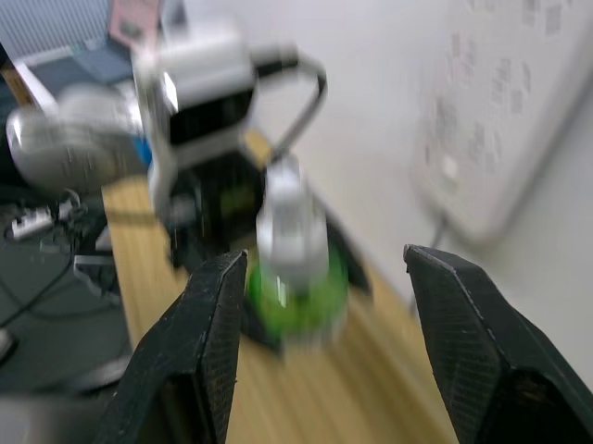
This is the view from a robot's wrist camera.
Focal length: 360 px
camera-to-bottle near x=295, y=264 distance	0.139 metres
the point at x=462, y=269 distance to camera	0.078 metres
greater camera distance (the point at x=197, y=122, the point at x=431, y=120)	the point at x=431, y=120
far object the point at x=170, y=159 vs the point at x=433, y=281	the point at x=170, y=159
